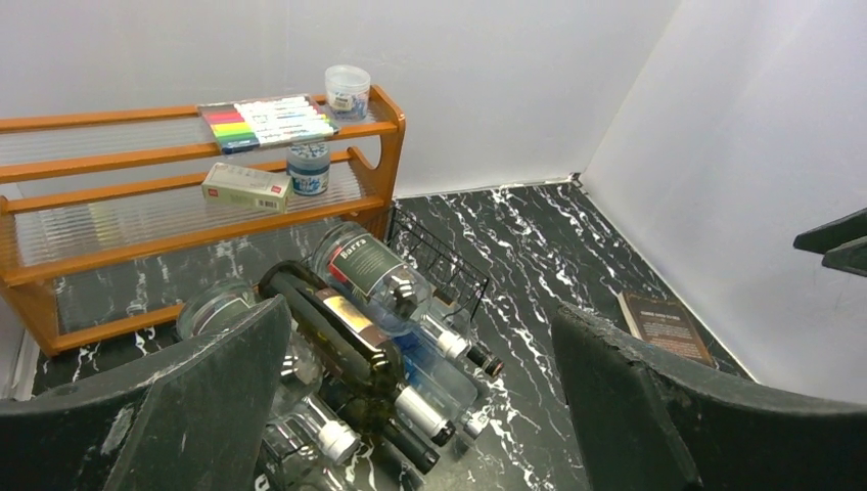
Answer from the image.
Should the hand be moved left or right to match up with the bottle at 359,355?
left
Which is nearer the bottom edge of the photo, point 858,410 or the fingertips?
point 858,410
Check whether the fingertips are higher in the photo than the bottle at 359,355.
yes
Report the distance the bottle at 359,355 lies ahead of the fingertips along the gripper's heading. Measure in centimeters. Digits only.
14.3
